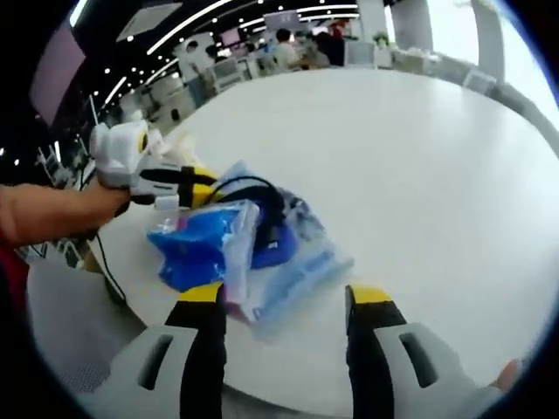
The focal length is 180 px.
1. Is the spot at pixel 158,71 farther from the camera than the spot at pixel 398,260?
Yep.
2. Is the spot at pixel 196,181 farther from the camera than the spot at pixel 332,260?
Yep.
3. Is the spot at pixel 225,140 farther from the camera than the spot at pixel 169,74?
Nope.
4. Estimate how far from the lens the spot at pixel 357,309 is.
It's roughly 7.5 cm from the lens.
